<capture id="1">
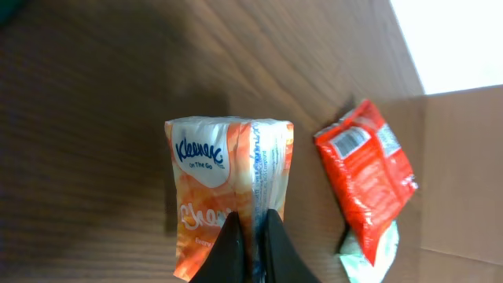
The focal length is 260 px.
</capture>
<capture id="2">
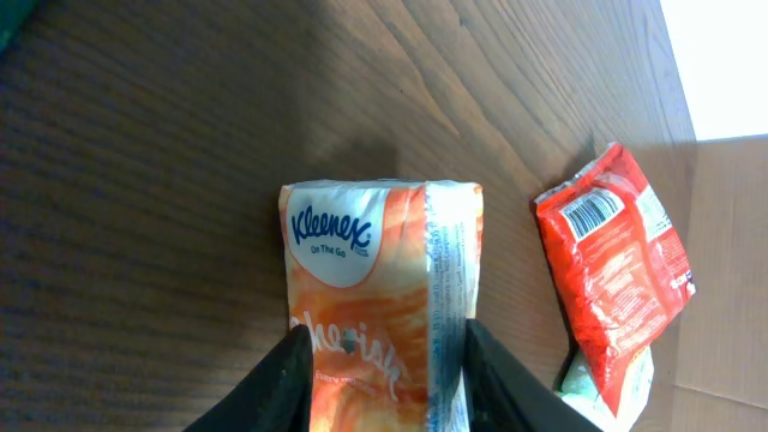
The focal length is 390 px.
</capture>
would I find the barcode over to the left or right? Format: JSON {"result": "right"}
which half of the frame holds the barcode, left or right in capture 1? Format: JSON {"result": "right"}
